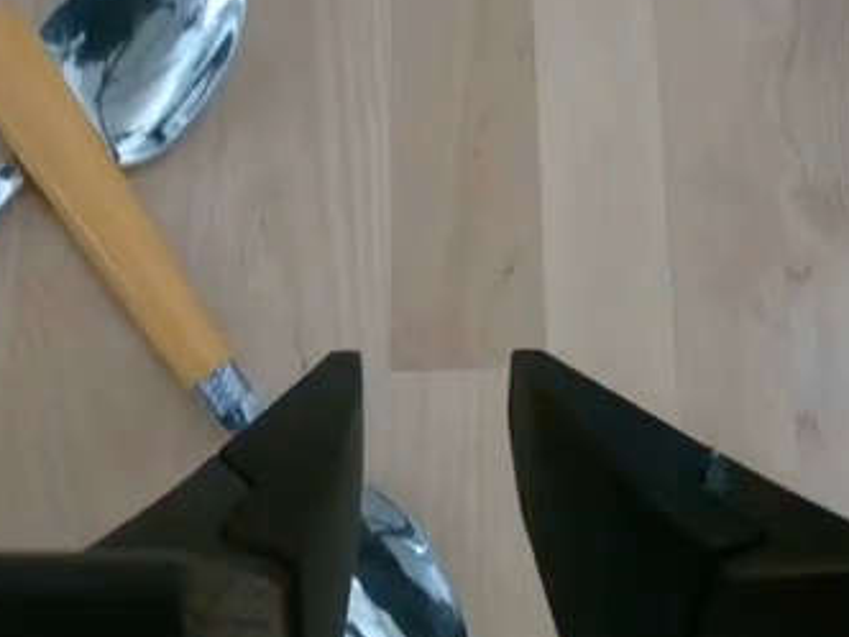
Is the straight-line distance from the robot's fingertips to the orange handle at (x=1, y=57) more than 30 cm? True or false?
False.
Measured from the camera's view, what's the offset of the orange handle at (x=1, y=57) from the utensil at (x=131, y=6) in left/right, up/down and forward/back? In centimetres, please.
left: 2.8, down: 1.3, back: 0.5
